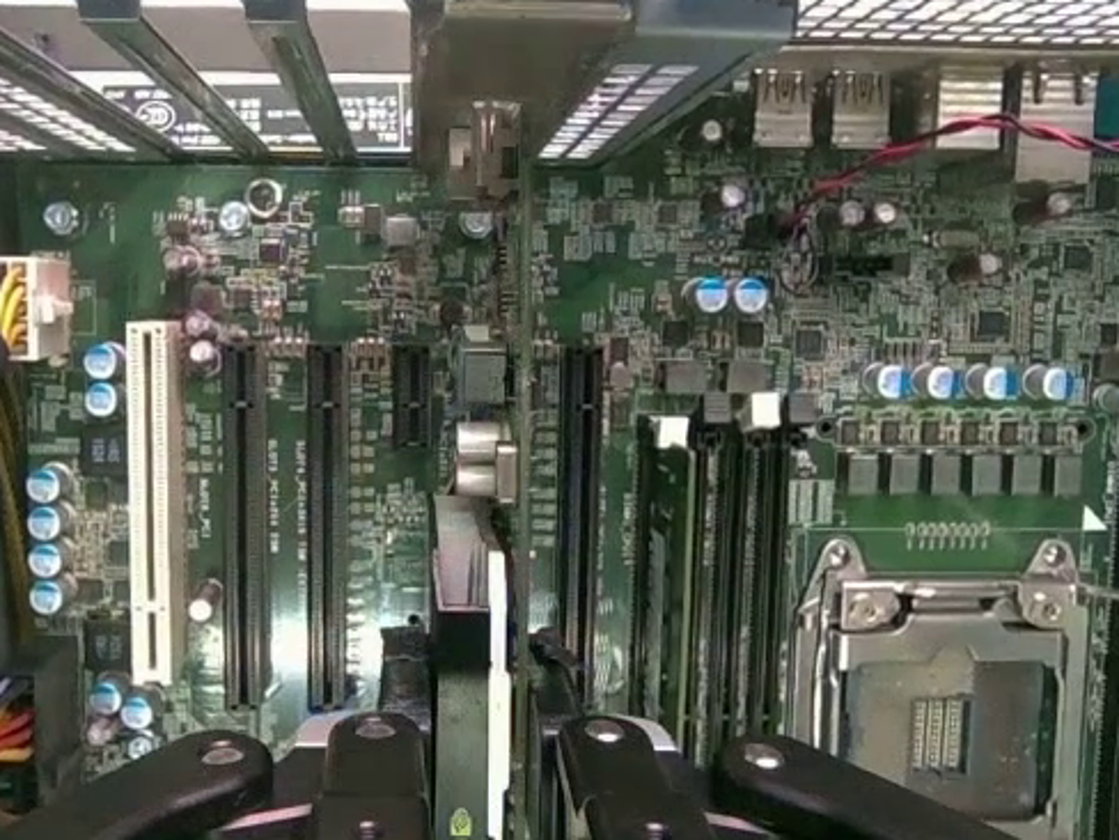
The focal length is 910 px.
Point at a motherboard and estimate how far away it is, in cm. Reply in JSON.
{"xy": [787, 441], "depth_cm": 21.2}
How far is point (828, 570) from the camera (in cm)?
20.8
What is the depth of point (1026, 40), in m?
0.18
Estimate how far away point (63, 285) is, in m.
0.21
